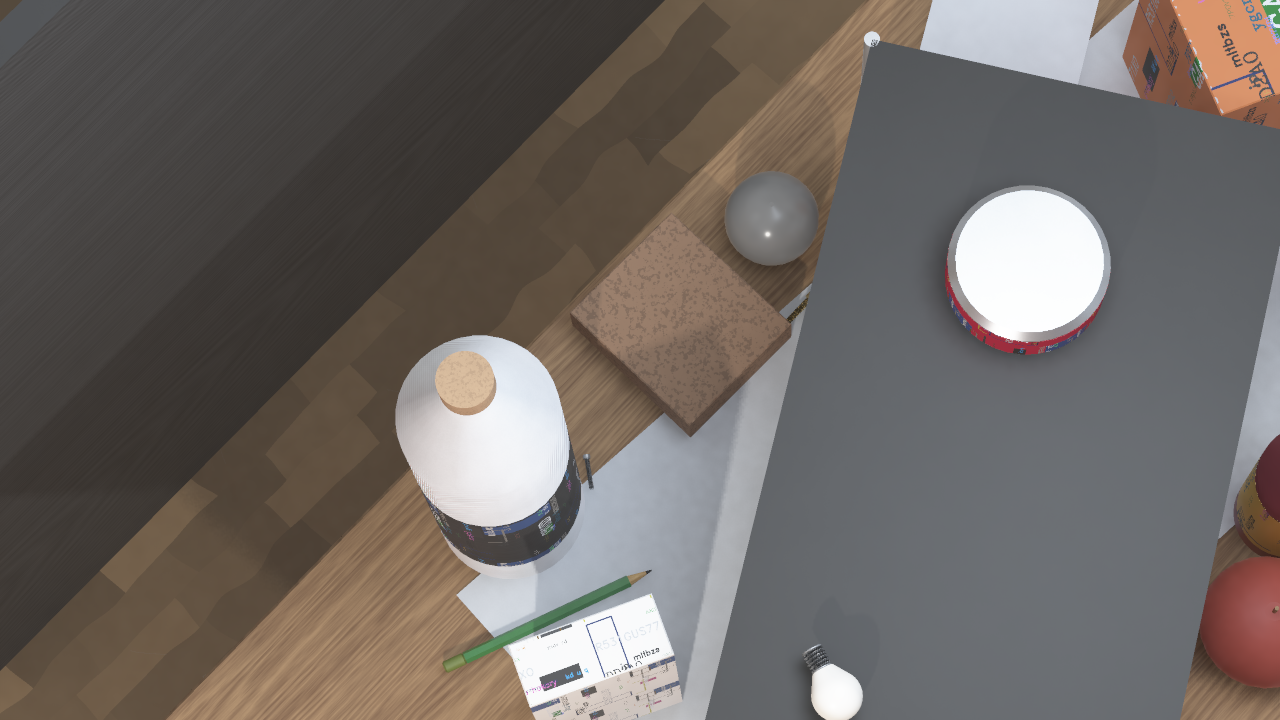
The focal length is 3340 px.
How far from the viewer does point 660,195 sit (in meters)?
2.784

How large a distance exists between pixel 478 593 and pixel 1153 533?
0.441 metres

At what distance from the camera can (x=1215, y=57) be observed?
6.148 ft

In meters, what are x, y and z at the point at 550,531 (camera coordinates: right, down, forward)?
(-0.051, 0.098, 1.903)

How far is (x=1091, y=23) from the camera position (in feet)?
6.739

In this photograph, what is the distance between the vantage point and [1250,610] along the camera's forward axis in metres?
1.895

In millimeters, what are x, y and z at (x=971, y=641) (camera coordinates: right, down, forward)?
(171, 145, 1727)

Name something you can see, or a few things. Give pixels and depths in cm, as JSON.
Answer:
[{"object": "pencil", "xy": [542, 621], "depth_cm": 197.0}, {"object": "can", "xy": [1027, 269], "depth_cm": 173.9}]

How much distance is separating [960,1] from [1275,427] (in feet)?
1.068

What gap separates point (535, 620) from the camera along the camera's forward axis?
1.970 metres

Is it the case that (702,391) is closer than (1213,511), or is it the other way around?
(1213,511)

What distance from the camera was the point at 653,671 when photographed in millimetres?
1827

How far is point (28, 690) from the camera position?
2701 millimetres

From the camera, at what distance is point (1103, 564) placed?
1734mm

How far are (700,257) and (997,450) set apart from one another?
30.7 centimetres

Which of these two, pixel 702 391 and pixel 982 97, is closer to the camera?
pixel 982 97

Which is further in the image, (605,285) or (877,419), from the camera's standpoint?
(605,285)

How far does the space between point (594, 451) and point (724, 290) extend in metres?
0.124
